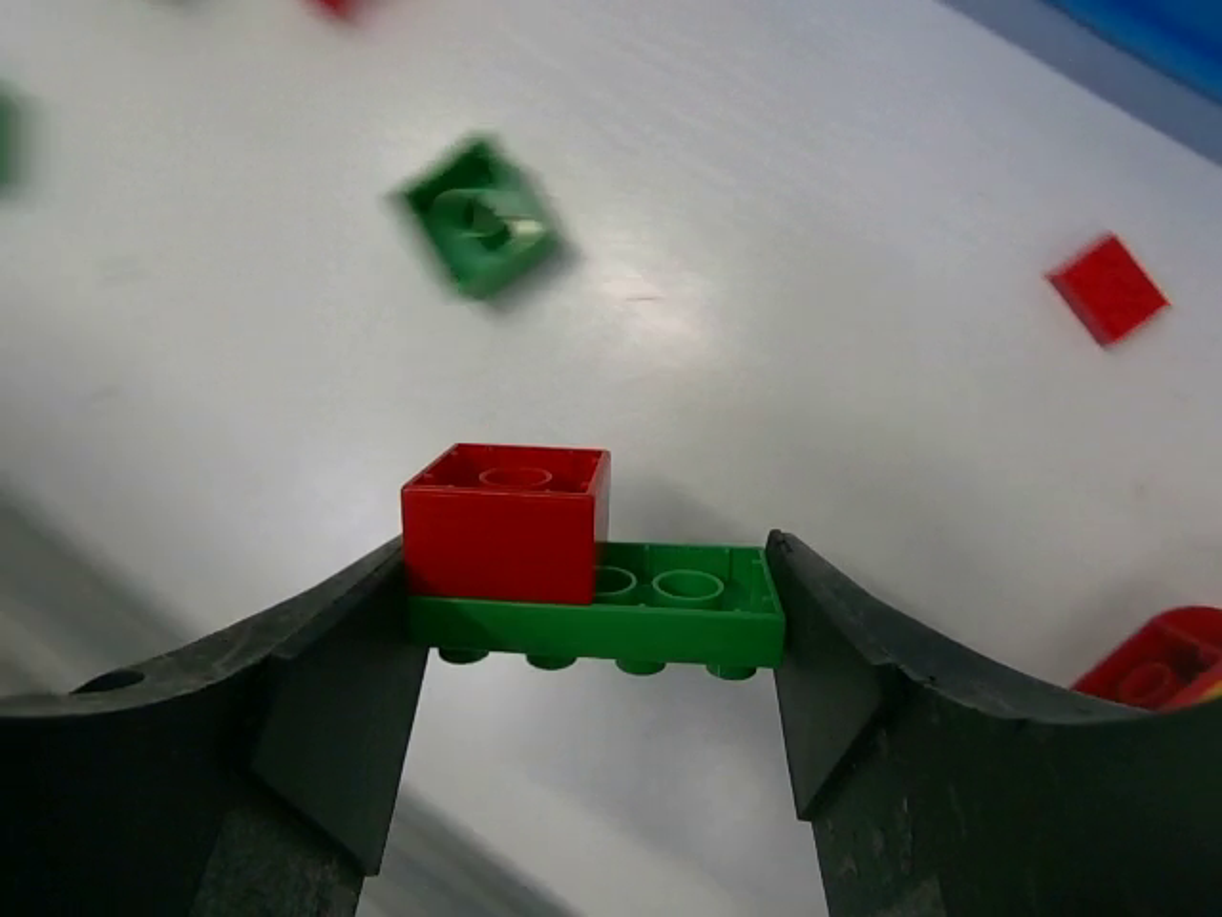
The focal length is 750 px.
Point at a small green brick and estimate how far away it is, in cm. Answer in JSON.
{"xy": [485, 224], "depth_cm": 20.1}
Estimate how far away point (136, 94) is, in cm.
23.5
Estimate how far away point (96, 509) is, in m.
0.245
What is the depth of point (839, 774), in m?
0.093
